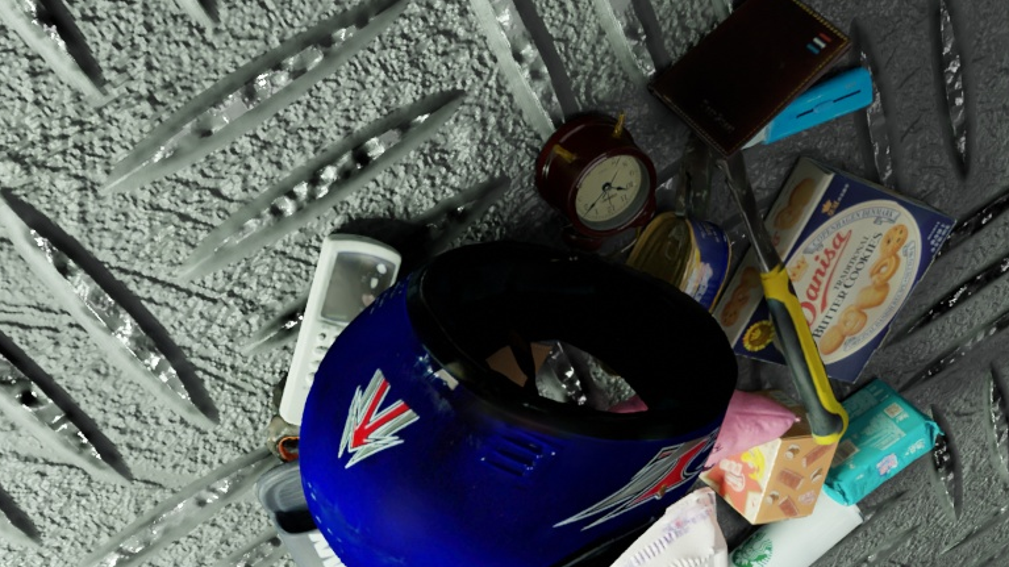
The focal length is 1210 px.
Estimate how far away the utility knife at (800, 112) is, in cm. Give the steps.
Opposite edges: (743, 147), (873, 98)
Physical span across the view ≈ 10.9 cm
Apparent span = √((873 − 743)² + (147 − 98)²) = 139 px
Distance from the camera = focal length × physical span ÷ apparent span = 1210 × 10.9 ÷ 139 = 94.9 cm
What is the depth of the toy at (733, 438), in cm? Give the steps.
Opposite edges: (613, 411), (782, 404)
Physical span across the view ≈ 14.7 cm
Apparent span = √((782 − 613)² + (411 − 404)²) = 169 px
Distance from the camera = focal length × physical span ÷ apparent span = 1210 × 14.7 ÷ 169 = 105.2 cm
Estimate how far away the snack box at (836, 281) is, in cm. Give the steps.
Opposite edges: (857, 176), (769, 362)
Physical span across the view ≈ 18.7 cm
Apparent span = √((857 − 769)² + (362 − 176)²) = 206 px
Distance from the camera = focal length × physical span ÷ apparent span = 1210 × 18.7 ÷ 206 = 109.8 cm
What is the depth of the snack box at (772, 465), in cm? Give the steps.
Opposite edges: (723, 500), (840, 435)
Physical span across the view ≈ 12.9 cm
Apparent span = √((840 − 723)² + (500 − 435)²) = 134 px
Distance from the camera = focal length × physical span ÷ apparent span = 1210 × 12.9 ÷ 134 = 116.5 cm
